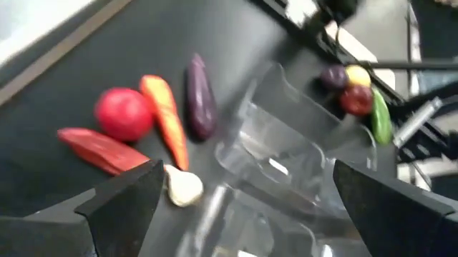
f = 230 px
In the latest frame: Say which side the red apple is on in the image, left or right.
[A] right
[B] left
B
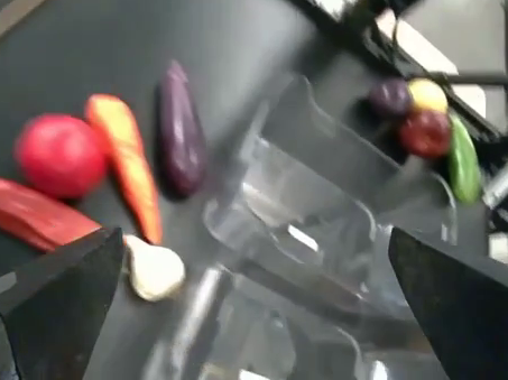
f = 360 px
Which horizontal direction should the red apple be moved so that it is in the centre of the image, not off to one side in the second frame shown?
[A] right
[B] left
A
